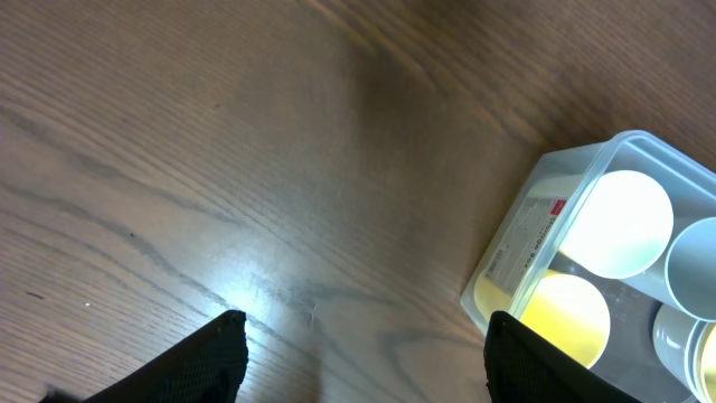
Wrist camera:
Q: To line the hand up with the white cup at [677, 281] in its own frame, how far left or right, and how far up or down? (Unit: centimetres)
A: right: 23.2, down: 9.6
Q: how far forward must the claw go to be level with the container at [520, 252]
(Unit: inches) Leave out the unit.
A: 6.1
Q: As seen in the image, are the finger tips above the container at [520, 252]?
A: no
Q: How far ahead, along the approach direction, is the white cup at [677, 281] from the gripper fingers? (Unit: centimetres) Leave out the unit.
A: 14.0
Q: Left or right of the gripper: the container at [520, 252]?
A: right
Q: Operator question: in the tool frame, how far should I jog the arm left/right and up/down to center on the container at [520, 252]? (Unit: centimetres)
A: right: 12.0, down: 8.0
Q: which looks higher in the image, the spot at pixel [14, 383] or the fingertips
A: the fingertips
